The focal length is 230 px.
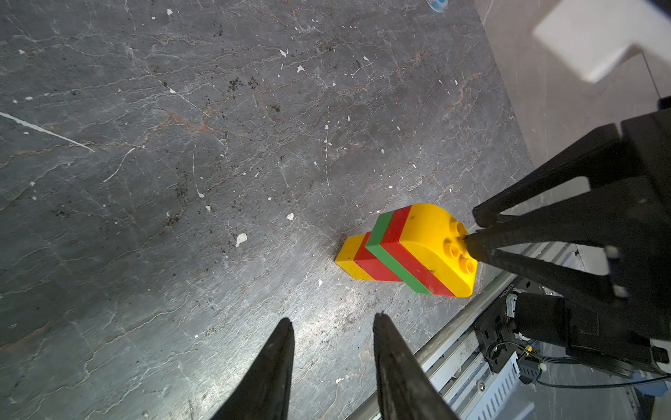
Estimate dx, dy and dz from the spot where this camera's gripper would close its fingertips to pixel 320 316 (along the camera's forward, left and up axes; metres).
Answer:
(0.144, 0.014, -0.060)

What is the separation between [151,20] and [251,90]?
0.327 feet

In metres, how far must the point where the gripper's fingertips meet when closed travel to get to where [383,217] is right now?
0.112

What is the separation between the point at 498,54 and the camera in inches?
21.84

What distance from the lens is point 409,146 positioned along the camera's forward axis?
1.138 ft

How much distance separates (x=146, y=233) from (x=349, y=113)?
24.4 centimetres

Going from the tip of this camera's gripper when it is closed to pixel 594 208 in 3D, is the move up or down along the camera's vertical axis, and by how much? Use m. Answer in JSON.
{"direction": "up", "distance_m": 0.047}

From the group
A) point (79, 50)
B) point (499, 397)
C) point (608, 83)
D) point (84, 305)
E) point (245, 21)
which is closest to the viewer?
point (84, 305)

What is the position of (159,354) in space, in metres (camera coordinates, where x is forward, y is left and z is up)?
(0.177, 0.132, -0.109)

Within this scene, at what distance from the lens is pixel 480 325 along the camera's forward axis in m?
0.336

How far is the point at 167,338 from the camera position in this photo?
0.181m

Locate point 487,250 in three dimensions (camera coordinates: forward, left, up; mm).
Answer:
(137, -89, -27)

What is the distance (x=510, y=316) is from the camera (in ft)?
1.180

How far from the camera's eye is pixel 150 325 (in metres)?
0.178

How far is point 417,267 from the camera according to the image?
0.552 feet

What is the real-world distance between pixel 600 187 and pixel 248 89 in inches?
10.72

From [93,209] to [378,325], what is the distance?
0.218 m

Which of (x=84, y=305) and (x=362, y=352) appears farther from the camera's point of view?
(x=362, y=352)

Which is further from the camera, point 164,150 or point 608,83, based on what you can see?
point 608,83

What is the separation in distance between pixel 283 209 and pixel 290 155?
0.057 m

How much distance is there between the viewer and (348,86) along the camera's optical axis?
31.4cm

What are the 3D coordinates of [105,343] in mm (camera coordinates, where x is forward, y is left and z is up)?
(165, 162, -94)

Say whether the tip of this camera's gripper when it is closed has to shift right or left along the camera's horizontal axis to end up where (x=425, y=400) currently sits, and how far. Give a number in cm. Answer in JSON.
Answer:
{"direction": "right", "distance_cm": 2.2}

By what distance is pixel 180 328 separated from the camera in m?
0.186

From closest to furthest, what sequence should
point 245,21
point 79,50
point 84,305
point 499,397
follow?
point 84,305 → point 79,50 → point 245,21 → point 499,397

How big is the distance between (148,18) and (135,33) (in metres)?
0.019
